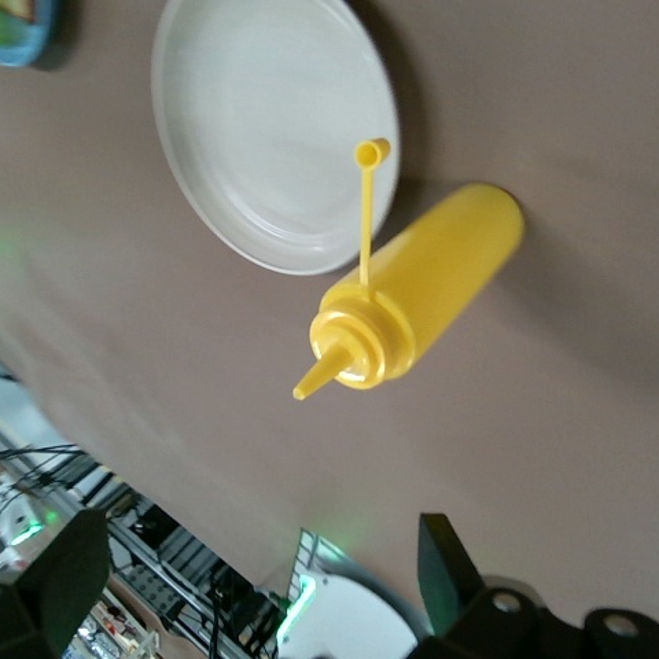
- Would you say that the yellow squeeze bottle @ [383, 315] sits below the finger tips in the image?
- no
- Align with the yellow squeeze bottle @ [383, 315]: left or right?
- right
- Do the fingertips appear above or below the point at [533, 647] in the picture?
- above
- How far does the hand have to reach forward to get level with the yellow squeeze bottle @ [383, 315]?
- ~5.0 centimeters
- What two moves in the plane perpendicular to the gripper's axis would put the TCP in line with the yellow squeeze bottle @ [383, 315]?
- right 4.3 centimeters, up 6.1 centimeters
